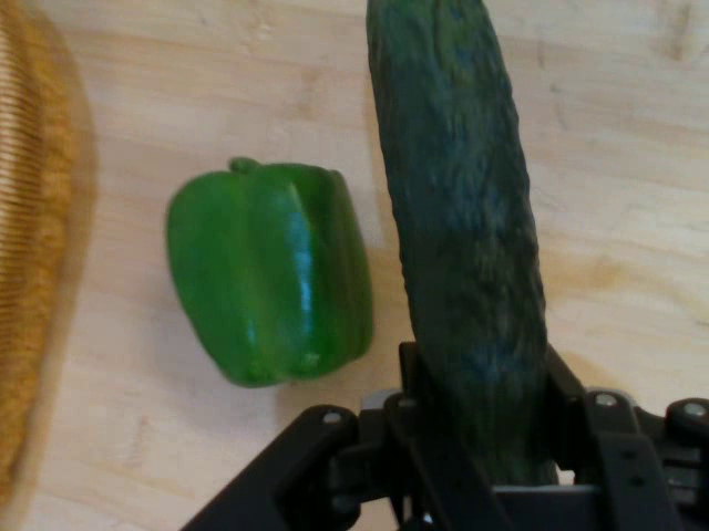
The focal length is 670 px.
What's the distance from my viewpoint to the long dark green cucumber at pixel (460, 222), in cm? About 13.9 centimetres.
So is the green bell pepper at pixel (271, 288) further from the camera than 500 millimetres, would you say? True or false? False.
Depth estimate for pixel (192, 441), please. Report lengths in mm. About 291 millimetres.
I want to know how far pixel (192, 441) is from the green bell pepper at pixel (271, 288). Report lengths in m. About 0.102 metres.
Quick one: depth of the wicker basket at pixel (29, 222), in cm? About 27.4 centimetres.
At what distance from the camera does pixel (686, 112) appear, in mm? About 248 millimetres.
